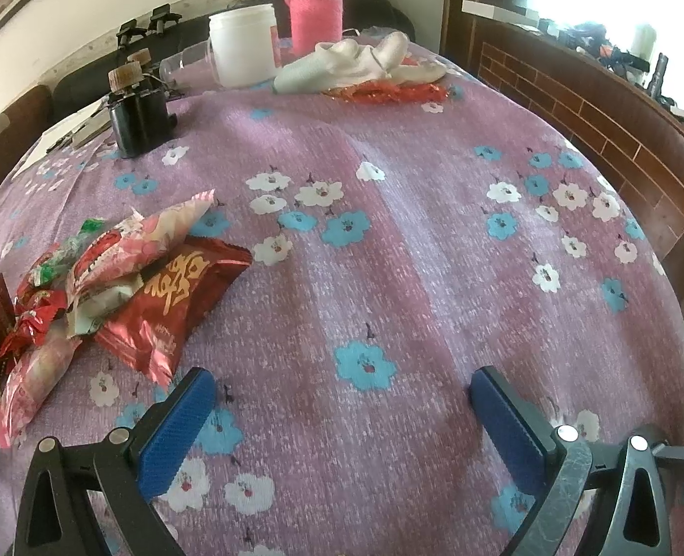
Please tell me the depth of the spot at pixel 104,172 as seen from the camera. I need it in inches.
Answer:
8.4 in.
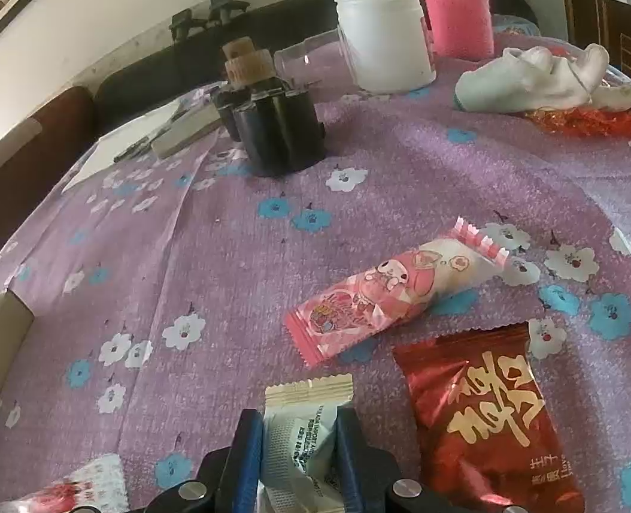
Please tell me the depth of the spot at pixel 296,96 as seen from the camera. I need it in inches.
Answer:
9.3 in.
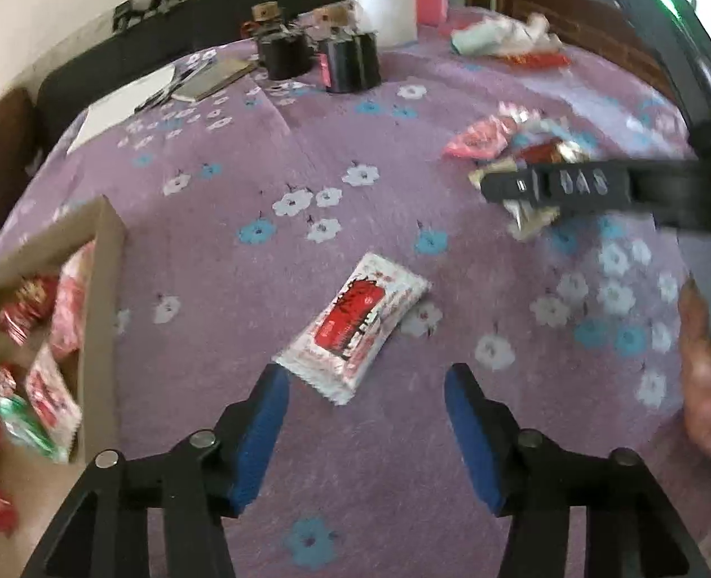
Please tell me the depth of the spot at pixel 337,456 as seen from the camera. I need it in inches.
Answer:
5.2 in.
